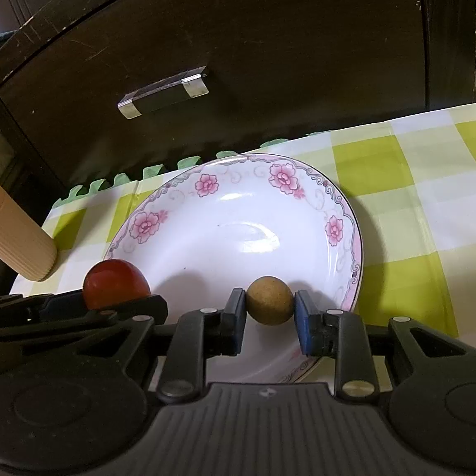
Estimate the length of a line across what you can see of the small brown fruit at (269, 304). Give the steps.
Physical size: about 2.3 cm
Edge pixels: (269, 276), (270, 325)
Size in pixels = sqrt((270 - 269)^2 + (325 - 276)^2) = 49 px
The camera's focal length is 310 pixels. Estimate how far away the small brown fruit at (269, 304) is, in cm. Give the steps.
Depth = focal length * physical size / size in pixels = 310 * 2.3 / 49 = 14.6 cm
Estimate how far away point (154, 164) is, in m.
0.318
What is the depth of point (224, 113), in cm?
26.4
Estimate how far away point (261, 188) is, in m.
0.226
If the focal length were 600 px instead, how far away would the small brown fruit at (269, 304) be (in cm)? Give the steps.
Depth = focal length * physical size / size in pixels = 600 * 2.3 / 49 = 28.2 cm
